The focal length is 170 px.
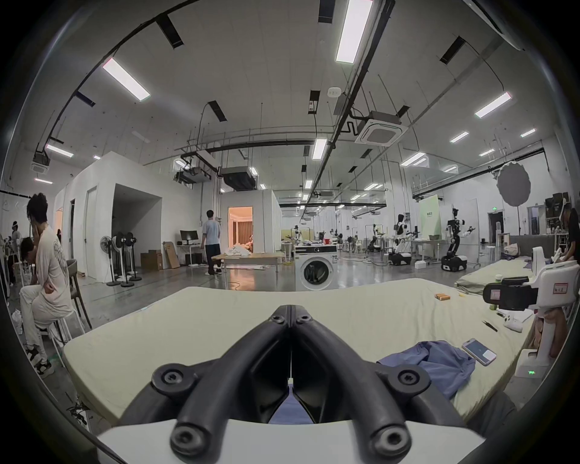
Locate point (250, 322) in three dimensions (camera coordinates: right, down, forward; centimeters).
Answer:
(-19.2, 43.2, 73.3)

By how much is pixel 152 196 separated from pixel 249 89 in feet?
14.746

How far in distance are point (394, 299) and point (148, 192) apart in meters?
6.024

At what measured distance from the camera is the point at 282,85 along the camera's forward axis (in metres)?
3.822

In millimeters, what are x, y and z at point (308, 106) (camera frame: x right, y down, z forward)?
(623, -4340, 4857)

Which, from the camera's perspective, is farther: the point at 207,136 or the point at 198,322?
the point at 207,136

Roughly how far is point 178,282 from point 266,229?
4514 millimetres

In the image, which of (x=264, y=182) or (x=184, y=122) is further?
(x=264, y=182)

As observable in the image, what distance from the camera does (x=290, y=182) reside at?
31.668ft

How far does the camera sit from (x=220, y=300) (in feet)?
3.283

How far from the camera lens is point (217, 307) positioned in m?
0.881

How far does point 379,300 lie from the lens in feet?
2.968

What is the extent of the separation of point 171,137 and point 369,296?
855.4 centimetres

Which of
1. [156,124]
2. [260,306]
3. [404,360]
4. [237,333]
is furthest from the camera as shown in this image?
[156,124]

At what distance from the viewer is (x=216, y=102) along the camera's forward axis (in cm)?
420.6

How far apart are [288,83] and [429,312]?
18.930ft

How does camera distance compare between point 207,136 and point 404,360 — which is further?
point 207,136

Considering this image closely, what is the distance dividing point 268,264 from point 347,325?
1.735 metres

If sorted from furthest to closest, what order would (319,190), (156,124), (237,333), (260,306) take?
(319,190) → (156,124) → (260,306) → (237,333)

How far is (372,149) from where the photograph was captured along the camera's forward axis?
7436mm

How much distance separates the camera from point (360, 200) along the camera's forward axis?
9.134 metres

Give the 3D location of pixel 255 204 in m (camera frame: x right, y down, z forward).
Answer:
(-1.532, -1.205, 7.383)

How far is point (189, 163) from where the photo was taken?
5.294 meters
